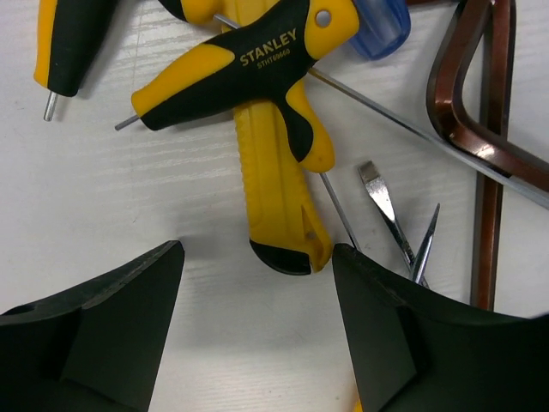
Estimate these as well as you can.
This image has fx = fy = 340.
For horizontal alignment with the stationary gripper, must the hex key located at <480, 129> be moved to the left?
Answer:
Yes.
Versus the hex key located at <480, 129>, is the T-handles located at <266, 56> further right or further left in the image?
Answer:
Left.
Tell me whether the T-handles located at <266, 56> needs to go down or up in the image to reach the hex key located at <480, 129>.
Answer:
Down.
